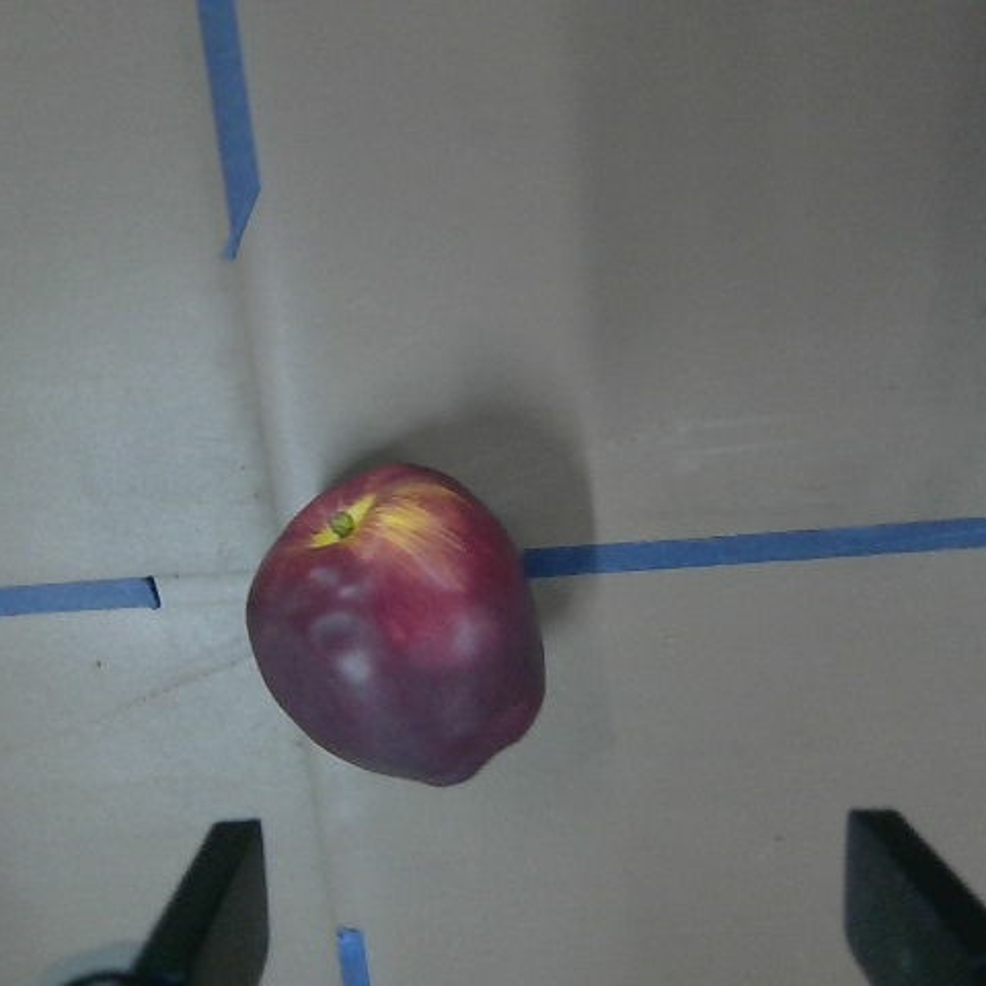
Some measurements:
how far left right up down to get on the red apple at 389,607
Measure in cm. Spell it out.
Answer:
Left: three centimetres, up: two centimetres.
How much farther forward along the approach axis is the red apple at 389,607 than the fingertips in cm? Spell it out.
Answer:
Eight centimetres.
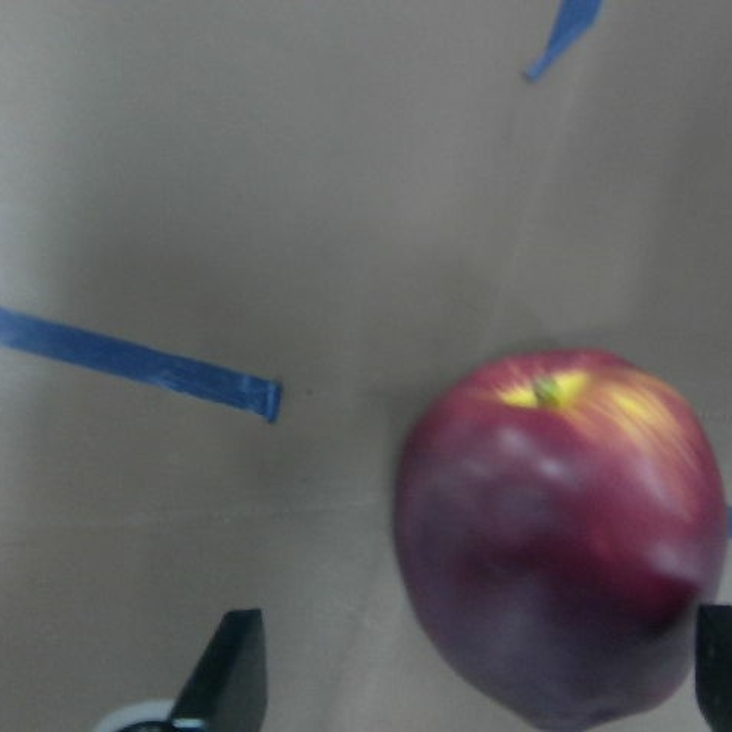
how far left right up down to get on the red apple at 560,519
Measure in cm. Spell it out.
Answer:
Right: two centimetres, up: two centimetres.
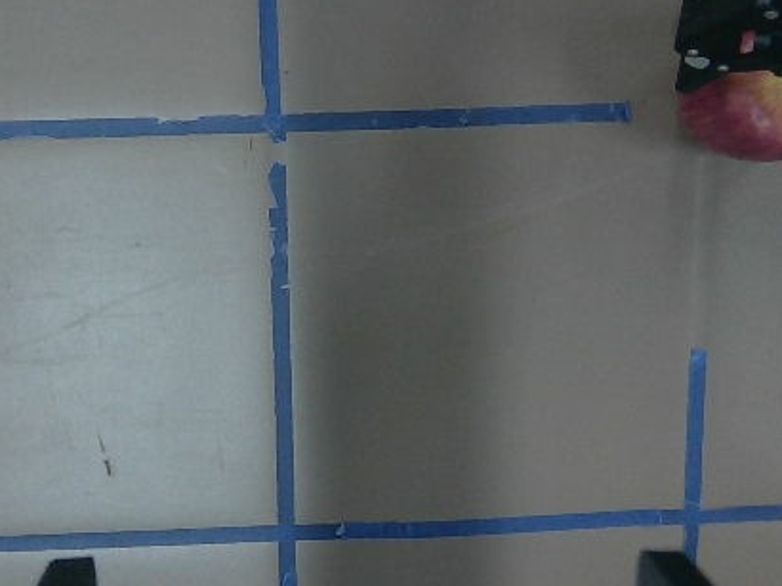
how far left right up down to get on the red apple at 760,117
Measure in cm. Spell it out.
Answer:
Right: twenty-one centimetres, up: nine centimetres.
